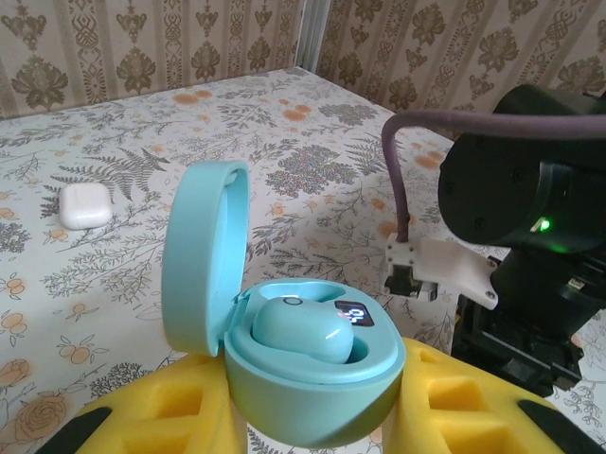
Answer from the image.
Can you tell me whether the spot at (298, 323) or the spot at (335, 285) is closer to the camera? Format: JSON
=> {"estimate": "spot at (298, 323)"}
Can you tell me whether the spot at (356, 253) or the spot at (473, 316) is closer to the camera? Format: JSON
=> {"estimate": "spot at (473, 316)"}
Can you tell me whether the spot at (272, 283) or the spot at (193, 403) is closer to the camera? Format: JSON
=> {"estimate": "spot at (193, 403)"}
